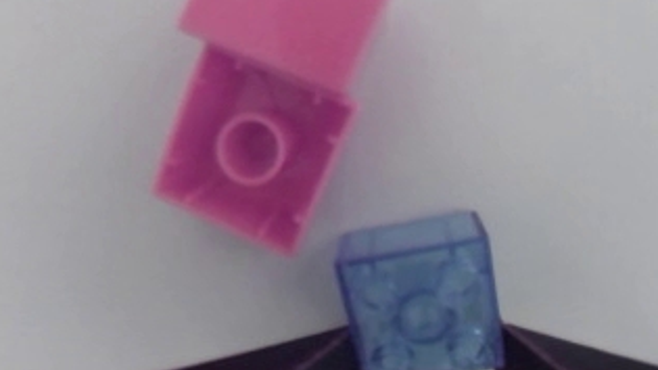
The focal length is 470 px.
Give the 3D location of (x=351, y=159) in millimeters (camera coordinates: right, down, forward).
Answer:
(5, -6, 108)

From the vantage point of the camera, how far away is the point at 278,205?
92 millimetres

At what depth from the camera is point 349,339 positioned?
0.313 feet

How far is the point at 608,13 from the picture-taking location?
0.10 m

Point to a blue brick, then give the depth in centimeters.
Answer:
[420, 297], 9.2 centimeters

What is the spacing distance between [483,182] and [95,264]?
0.343 feet

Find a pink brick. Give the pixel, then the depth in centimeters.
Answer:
(266, 120), 8.7 centimeters

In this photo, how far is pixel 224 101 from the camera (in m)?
0.09

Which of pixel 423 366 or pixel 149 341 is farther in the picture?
pixel 149 341

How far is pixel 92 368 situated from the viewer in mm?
127

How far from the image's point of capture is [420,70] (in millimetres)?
102

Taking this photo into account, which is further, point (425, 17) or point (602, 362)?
point (425, 17)

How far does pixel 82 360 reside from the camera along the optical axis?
12.7 centimetres

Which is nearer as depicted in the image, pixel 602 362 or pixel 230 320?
pixel 602 362

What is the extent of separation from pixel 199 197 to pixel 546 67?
8.1 cm

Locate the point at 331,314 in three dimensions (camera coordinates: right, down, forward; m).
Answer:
(0.000, 0.032, 0.115)

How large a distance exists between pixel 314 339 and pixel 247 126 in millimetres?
42

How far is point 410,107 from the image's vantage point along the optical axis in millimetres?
104

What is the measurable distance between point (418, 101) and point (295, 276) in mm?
51
